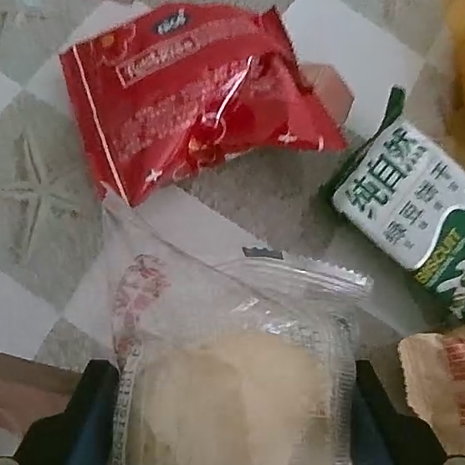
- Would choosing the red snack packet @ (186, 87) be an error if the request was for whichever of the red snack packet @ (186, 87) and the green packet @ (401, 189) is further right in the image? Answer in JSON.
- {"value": "yes"}
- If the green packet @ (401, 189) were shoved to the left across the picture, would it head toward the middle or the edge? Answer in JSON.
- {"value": "the middle"}
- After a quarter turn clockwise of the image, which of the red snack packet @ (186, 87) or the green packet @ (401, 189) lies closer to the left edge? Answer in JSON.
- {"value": "the green packet"}
